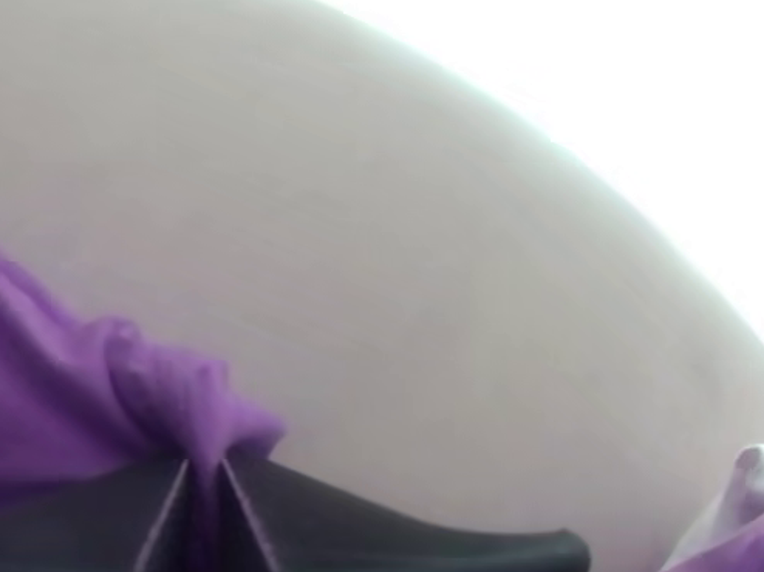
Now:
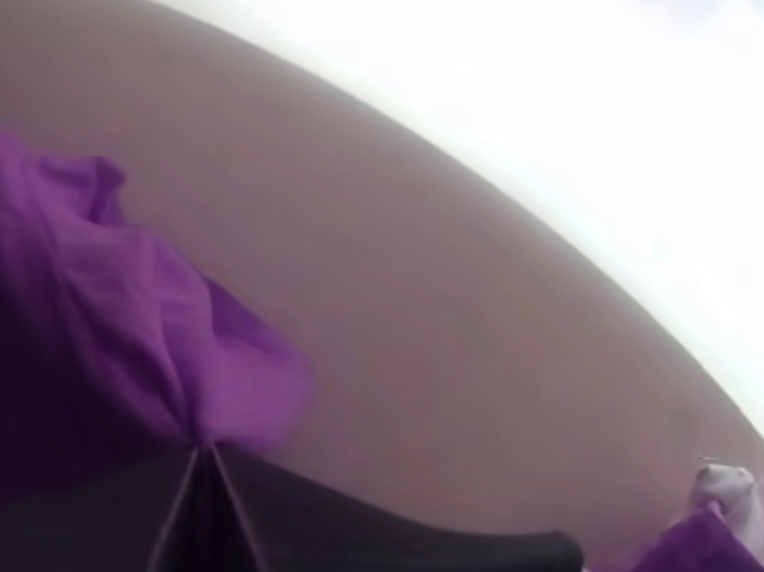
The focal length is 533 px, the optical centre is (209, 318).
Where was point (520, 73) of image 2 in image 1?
out of view
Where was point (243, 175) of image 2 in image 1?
[22, 53]
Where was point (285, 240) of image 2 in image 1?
[63, 125]
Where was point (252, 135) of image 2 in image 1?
[42, 5]
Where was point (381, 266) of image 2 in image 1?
[199, 145]
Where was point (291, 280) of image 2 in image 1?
[66, 179]
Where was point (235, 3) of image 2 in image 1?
out of view
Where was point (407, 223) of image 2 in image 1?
[243, 82]
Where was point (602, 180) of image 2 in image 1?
[547, 27]
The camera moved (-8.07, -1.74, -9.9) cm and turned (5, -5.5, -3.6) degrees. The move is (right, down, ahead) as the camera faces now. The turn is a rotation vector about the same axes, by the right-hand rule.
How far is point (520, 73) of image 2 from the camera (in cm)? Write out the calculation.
Match in image 1: out of view, so can't triangulate
Depth by eye ≈ 31.8 cm
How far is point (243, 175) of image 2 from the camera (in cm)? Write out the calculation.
Match in image 1: (22, 53)
Lens distortion: too large to triangulate
Depth by eye ≈ 33.3 cm
